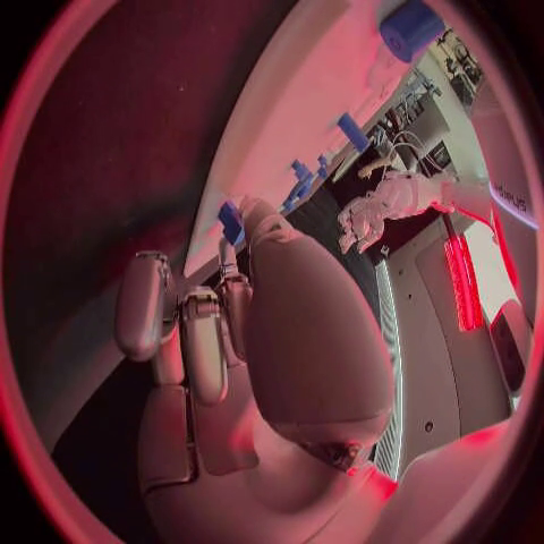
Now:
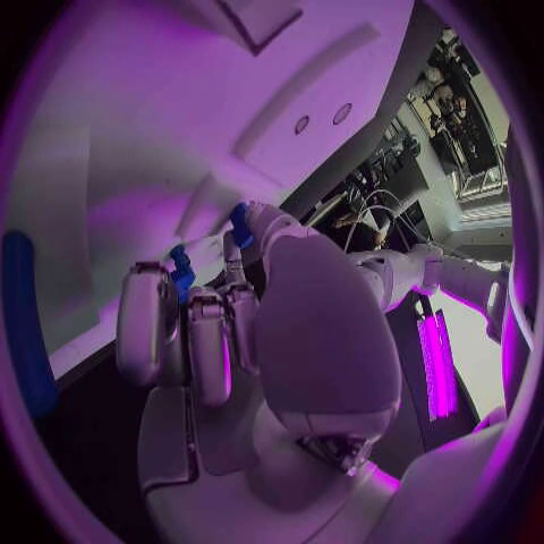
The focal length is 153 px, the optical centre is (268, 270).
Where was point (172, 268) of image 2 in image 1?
[310, 168]
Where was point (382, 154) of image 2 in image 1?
[403, 99]
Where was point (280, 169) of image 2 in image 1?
[360, 122]
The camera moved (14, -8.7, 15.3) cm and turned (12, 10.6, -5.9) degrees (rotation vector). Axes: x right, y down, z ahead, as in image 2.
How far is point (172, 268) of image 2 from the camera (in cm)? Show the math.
Same point in image 1: (310, 168)
Lens distortion: too large to triangulate
Depth ≈ 14.0 cm
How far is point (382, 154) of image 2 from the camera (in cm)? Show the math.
Same point in image 1: (403, 99)
Lens distortion: too large to triangulate
Depth ≈ 84.0 cm
